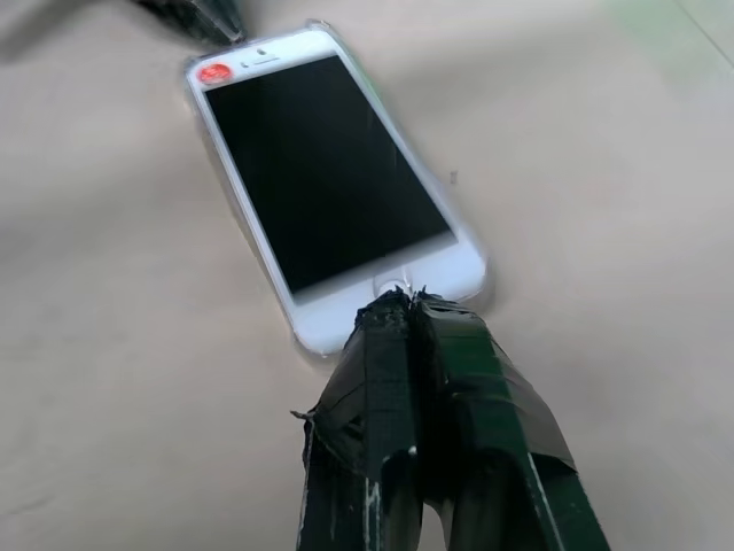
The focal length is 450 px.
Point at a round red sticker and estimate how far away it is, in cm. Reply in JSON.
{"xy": [215, 74], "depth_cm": 16.2}
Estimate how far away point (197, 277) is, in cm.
13.6
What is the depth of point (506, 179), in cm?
15.3
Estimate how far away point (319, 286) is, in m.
0.131
